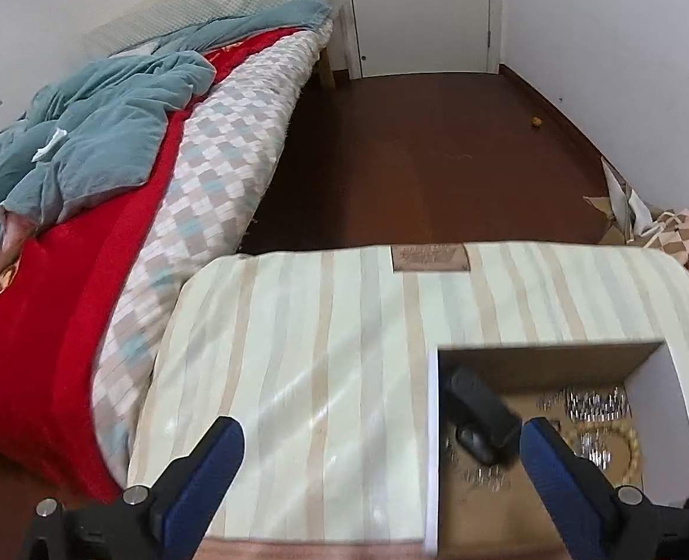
Identify whichever of the surface at (549, 340) and the surface at (614, 240) lies farther from the camera.
A. the surface at (549, 340)
B. the surface at (614, 240)
B
Need depth of the surface at (432, 232) from the camera.
A. 326 mm
B. 575 mm
C. 1014 mm
C
depth of the surface at (394, 220)
A. 114 mm
B. 1067 mm
C. 241 mm
D. 507 mm
B
